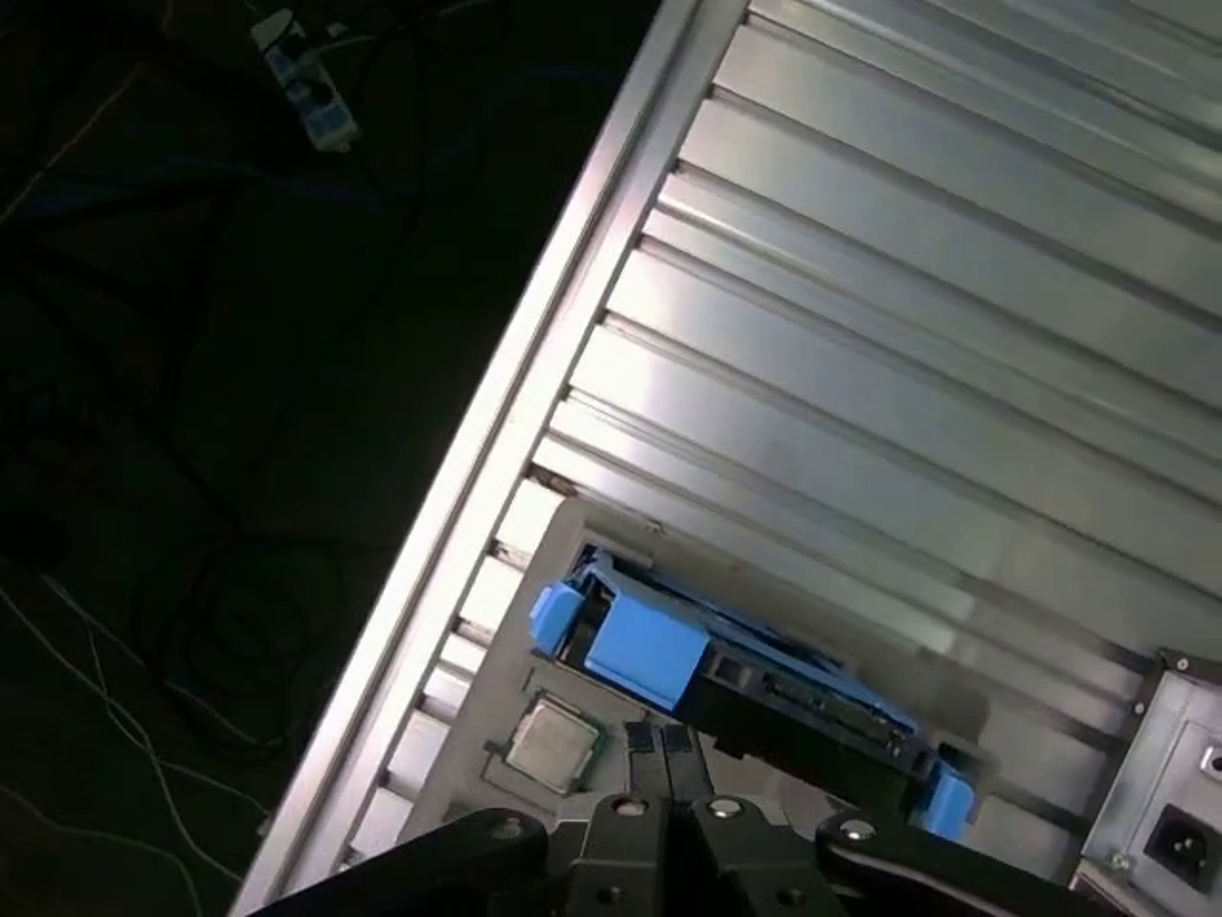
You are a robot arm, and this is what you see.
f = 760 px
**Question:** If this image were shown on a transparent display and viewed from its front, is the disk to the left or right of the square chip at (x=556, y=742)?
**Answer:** right

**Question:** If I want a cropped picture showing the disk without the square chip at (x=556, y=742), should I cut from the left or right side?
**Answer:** left

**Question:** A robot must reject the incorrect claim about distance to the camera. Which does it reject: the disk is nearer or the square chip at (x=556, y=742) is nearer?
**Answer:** the square chip is nearer

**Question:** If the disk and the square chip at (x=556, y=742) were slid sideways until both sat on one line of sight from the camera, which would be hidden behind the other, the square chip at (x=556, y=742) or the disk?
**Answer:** the square chip

